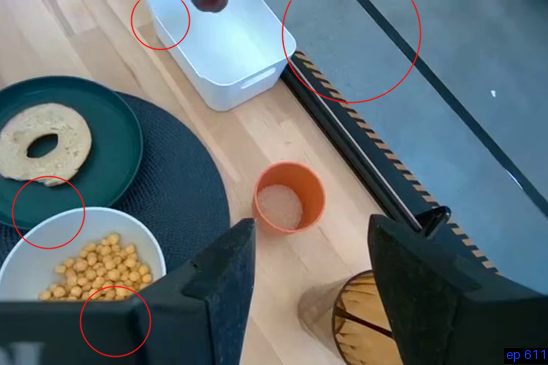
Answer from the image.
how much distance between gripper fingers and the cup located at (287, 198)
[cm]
34.4 centimeters.
